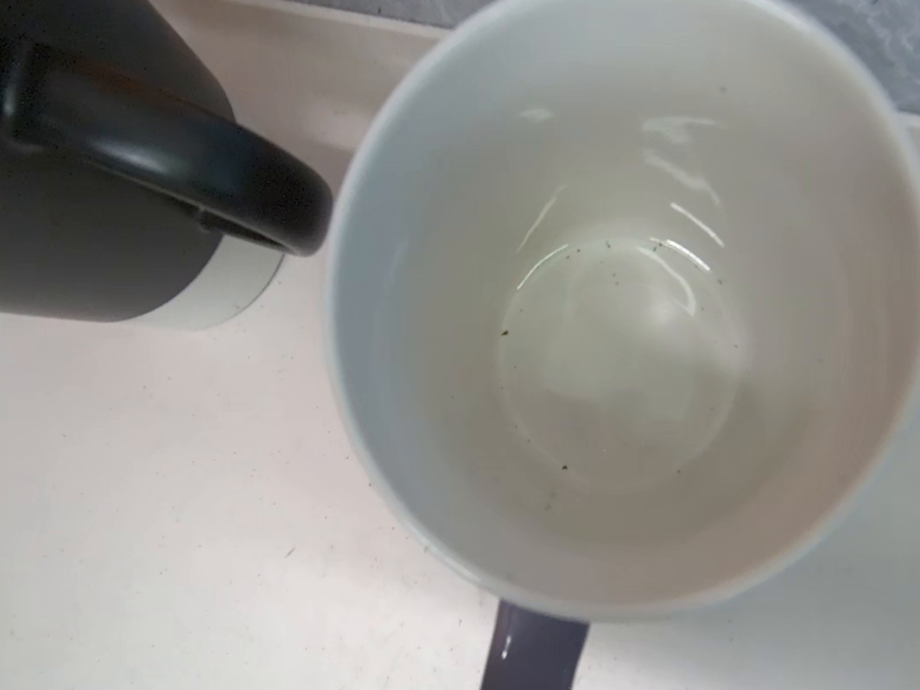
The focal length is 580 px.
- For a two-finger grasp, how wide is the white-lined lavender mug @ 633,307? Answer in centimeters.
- Just about 9 cm.
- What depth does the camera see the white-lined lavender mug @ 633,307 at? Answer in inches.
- 7 in, roughly.
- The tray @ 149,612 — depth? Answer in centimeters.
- 18 cm from the camera.
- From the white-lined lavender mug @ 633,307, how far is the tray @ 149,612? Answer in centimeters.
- About 17 cm.
